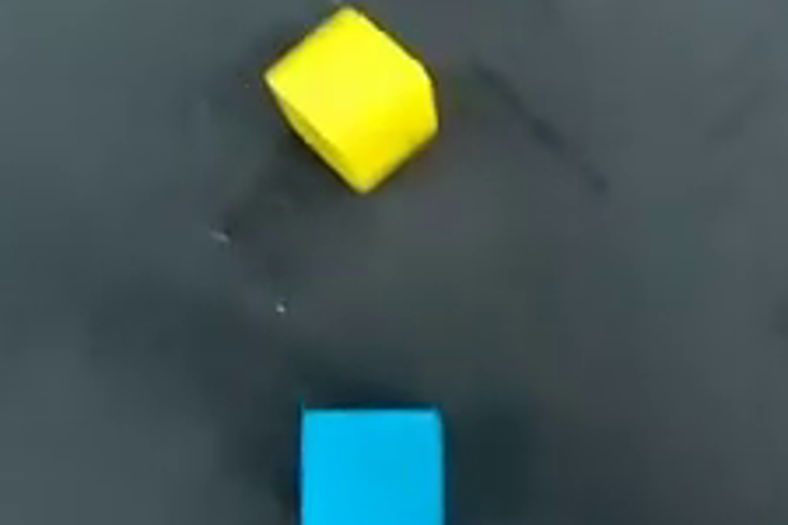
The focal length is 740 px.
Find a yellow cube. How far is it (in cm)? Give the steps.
Position in the image: (351, 85)
Opposite edges: (309, 144), (403, 50)
Size in pixels = sqrt((403 - 309)^2 + (144 - 50)^2) = 133 px
Real size: about 3.4 cm
Distance from the camera = focal length * real size / size in pixels = 740 * 3.4 / 133 = 18.9 cm
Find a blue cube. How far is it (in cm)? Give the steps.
Position in the image: (372, 467)
Opposite edges: (302, 479), (443, 479)
Size in pixels = 443 - 302 = 141 px
Real size: about 3.0 cm
Distance from the camera = focal length * real size / size in pixels = 740 * 3.0 / 141 = 15.7 cm
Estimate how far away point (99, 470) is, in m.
0.183
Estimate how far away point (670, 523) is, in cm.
17.9
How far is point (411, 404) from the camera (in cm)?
18.7
